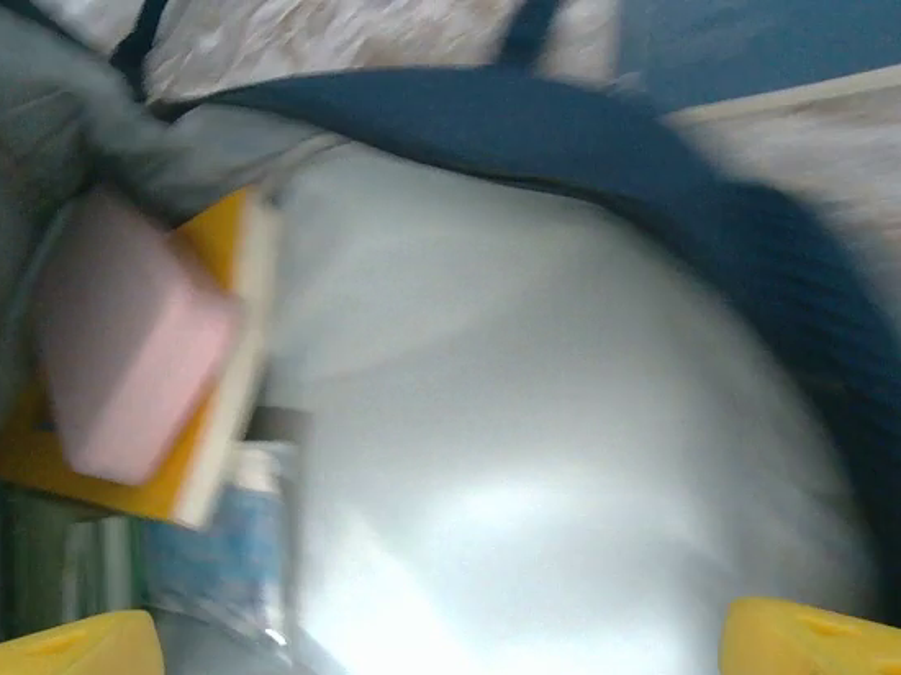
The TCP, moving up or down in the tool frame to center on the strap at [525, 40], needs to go 9.1 centimetres up.
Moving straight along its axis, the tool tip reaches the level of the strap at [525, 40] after 28.1 centimetres.
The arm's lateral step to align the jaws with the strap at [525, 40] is 4.3 centimetres right.
